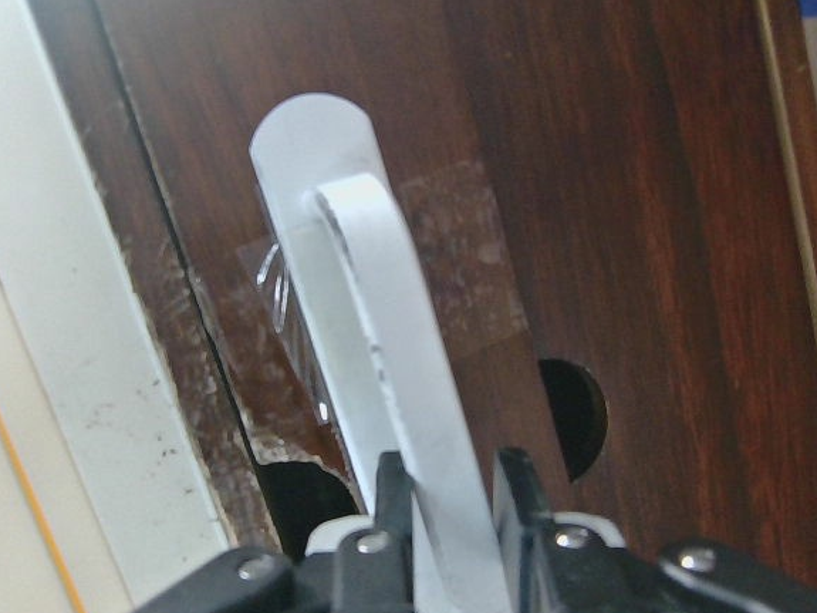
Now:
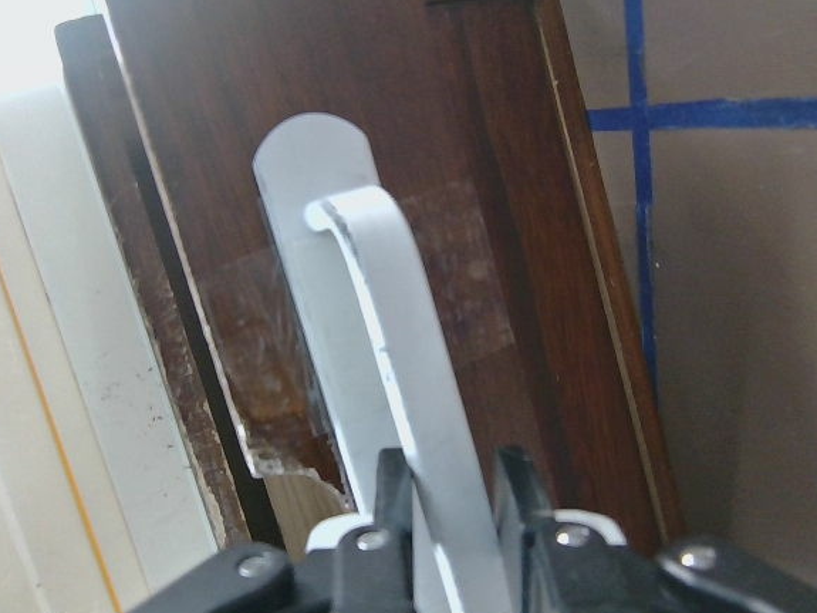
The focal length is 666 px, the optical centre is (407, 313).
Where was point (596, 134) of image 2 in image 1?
[808, 23]
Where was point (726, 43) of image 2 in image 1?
out of view
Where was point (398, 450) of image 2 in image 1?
moved
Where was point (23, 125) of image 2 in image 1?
out of view
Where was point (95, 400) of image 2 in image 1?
[78, 429]
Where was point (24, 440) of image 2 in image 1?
out of view
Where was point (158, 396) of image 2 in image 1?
[168, 421]
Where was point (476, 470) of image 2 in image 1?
moved
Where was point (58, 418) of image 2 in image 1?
[25, 457]
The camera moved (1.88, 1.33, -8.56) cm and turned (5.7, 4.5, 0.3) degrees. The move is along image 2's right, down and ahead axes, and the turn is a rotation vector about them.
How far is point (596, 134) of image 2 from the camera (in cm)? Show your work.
In image 1: (808, 23)
Lens distortion: small
Corrected for the turn = (808, 23) rotated by (-5.7, -4.5, -0.3) degrees = (726, 107)
Parallax in x = 726 - 596 = 130 px
Pixels from centre = 726 - 407 = 319 px
Depth = (focal length * move right - pixels from centre * move ahead) / parallax = (666 * 1.88 - 319 * (-8.56)) / 130 = (1252.08 - (-2730.64)) / 130 = 3982.72 / 130 = 30.6 cm
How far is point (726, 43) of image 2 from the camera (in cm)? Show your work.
In image 1: out of view, so can't triangulate
Depth by eye: about 22.8 cm
